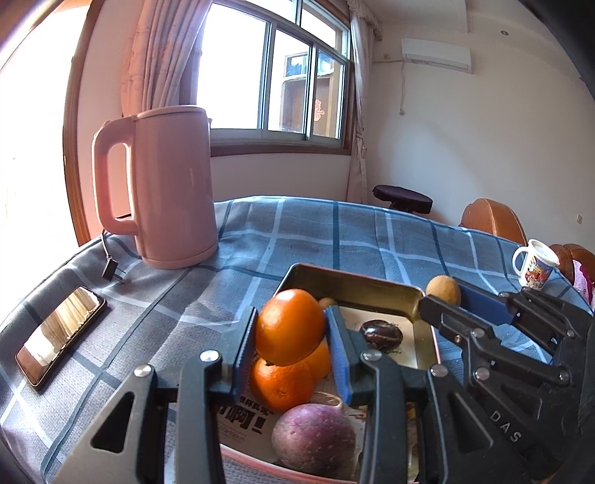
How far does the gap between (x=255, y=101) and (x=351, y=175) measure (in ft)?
4.57

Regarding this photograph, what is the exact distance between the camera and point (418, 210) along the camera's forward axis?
1.82 m

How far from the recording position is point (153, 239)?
0.28 m

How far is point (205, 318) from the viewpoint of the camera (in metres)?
0.22

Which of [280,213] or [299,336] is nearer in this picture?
[299,336]

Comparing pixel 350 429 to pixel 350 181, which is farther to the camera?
pixel 350 181

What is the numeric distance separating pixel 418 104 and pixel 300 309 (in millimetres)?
2701

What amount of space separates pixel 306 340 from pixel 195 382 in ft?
0.18

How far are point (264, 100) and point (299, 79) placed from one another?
19.99 inches

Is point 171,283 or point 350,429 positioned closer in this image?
point 350,429

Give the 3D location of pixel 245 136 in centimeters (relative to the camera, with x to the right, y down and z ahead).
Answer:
(-27.6, -71.1, 122.4)

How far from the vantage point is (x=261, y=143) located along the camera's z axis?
1.27 m

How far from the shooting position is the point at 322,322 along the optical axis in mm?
107

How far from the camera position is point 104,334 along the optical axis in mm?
172

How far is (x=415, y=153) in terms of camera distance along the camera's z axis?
201.7cm

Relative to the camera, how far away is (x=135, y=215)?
10.48 inches

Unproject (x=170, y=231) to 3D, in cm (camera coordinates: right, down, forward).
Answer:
(-17.0, -3.3, 28.7)

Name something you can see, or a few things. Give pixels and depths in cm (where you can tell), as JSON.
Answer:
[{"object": "pink kettle", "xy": [167, 186], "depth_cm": 26.4}, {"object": "phone", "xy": [61, 337]}, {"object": "dark wrinkled fruit", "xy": [381, 335], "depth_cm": 18.2}, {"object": "tabletop", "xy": [335, 231], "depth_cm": 38.5}, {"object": "purple mottled fruit", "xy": [314, 439], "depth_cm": 8.7}, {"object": "tray", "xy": [357, 289], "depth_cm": 24.4}]
